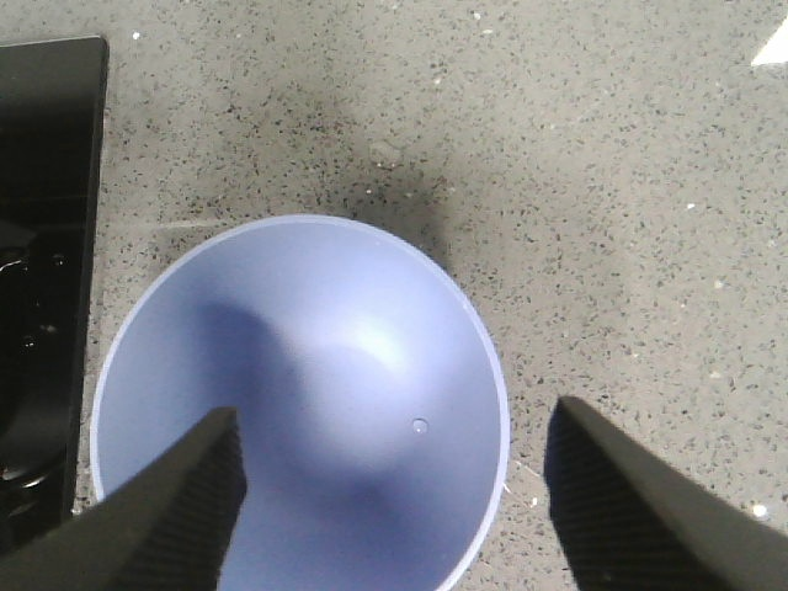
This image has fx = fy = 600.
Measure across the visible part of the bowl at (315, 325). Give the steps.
Physical size ≈ 14.7 cm
Edge pixels: (94, 403), (506, 403)
Size in pixels = 506 − 94 = 412 px
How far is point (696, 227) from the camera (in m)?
0.277
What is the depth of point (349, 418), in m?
0.271
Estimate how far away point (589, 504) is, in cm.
9.5
